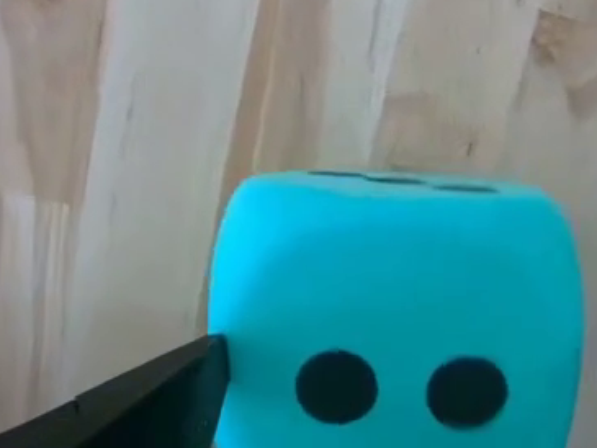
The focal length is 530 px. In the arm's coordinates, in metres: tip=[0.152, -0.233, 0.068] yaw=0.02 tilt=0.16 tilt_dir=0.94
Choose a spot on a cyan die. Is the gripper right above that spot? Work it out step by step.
Cyan die: at (395, 291)
Where the gripper would land: (418, 353)
Offset right in the picture ≈ -0.006 m
Offset up in the picture ≈ 0.014 m
Picture right, in the arm's axes = (cos(yaw), sin(yaw)) = (cos(0.02), sin(0.02)) = (1.000, 0.020)
Picture up, in the arm's axes = (-sin(yaw), cos(yaw)) = (-0.020, 1.000)
Move = offset right · picture right + offset up · picture up = -0.006 · (1.000, 0.020) + 0.014 · (-0.020, 1.000) = (-0.006, 0.014) m
Goal = tip + move = (0.152, -0.233) + (-0.006, 0.014) = (0.146, -0.219) m
Length of the move = √((-0.006)² + 0.014²) = 0.015 m
Lined up (within 0.02 m)? 0.015 < 0.02, so yes
